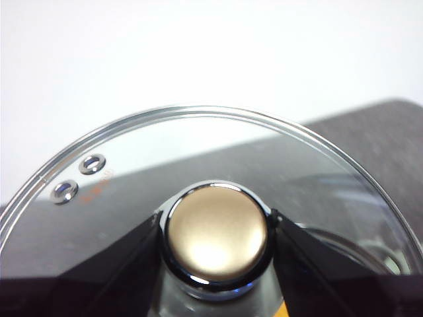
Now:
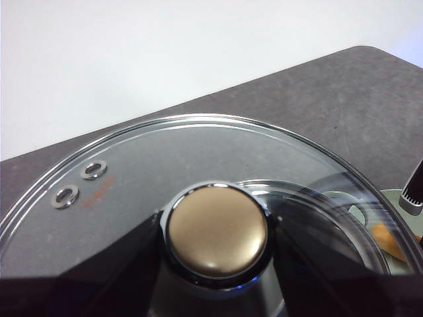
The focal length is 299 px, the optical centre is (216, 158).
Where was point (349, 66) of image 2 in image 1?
[385, 119]
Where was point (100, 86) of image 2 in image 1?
[150, 127]
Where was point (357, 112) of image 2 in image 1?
[394, 164]
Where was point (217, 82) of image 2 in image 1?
[254, 128]
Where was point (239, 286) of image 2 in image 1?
moved
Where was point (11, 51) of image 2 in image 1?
[80, 94]
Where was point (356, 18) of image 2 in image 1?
[392, 74]
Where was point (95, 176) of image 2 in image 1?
moved
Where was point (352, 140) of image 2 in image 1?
[388, 192]
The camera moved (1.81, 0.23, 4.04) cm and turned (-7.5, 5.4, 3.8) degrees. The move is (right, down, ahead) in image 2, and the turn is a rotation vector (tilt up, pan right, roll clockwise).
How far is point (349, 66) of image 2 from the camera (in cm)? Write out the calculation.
In image 1: (385, 119)
Lens distortion: small
Corrected for the turn = (385, 119) rotated by (7.5, -5.4, -3.8) degrees = (350, 71)
Parallax in y = 71 − 66 = 5 px, too small to triangulate
Estimated depth ≈ 89.5 cm
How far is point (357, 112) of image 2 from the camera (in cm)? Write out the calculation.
In image 1: (394, 164)
Lens distortion: small
Corrected for the turn = (394, 164) rotated by (7.5, -5.4, -3.8) degrees = (358, 115)
Parallax in y = 115 − 112 = 3 px, too small to triangulate
Estimated depth ≈ 72.6 cm
